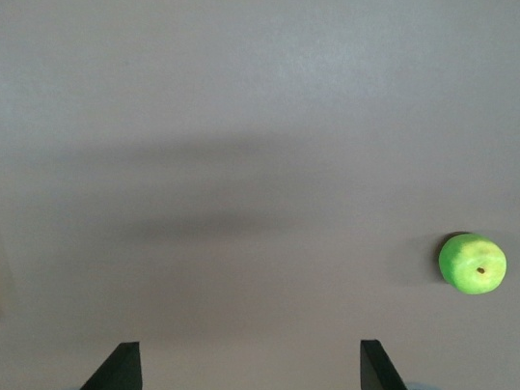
Query: Is 40 in more than the distance from the fingertips to the apple seen at (x=471, y=261)? Reply YES or NO.
Result: YES
